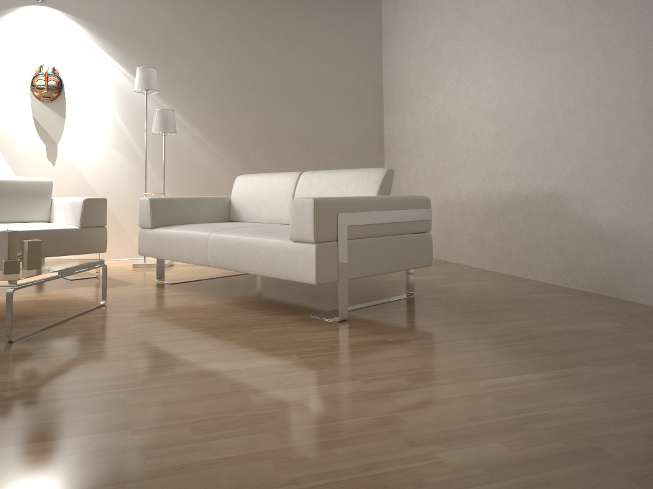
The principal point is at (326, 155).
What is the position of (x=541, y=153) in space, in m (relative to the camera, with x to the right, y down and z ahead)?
(1.42, -0.01, 3.68)

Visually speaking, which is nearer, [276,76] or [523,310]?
[523,310]

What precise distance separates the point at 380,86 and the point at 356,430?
4855 mm

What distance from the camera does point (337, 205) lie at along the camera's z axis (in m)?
2.61

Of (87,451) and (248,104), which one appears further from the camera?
(248,104)

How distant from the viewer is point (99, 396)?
1.67 meters

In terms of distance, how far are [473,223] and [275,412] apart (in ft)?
10.4

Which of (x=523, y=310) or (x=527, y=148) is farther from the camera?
(x=527, y=148)

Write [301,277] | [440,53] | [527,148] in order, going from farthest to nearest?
[440,53] → [527,148] → [301,277]

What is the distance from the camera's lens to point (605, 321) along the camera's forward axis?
2543 millimetres

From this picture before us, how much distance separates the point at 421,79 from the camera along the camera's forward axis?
17.2ft

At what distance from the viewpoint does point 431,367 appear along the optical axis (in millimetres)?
1919

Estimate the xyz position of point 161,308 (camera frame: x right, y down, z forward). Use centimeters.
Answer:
(-87, 81, 294)

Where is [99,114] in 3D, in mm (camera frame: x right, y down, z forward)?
(-2074, -369, 5094)

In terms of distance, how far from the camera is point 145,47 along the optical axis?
17.3 ft

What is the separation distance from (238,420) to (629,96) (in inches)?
104

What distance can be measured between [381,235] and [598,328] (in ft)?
3.44

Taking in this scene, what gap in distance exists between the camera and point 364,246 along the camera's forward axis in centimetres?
273

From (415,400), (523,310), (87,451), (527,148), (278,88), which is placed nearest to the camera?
(87,451)

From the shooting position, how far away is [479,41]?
436cm

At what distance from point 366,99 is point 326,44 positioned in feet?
2.39

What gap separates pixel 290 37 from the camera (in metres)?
5.74

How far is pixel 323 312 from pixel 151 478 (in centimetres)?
162
